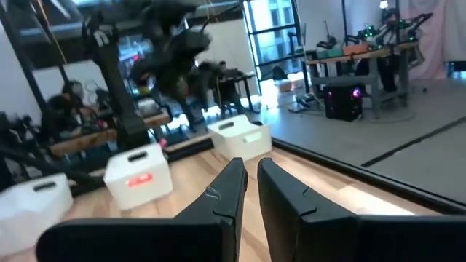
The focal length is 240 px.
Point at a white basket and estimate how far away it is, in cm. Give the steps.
Pixel: (136, 177)
Endpoints: (108, 187), (167, 165)
Span in pixels = sqrt((167 - 108)^2 + (187 - 165)^2) = 63 px
Actual span ≈ 13.0 cm
Depth = focal length * actual span / span in pixels = 240 * 13.0 / 63 = 49.5 cm
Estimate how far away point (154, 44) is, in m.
0.45
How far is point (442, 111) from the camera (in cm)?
269.6
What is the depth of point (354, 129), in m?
2.77
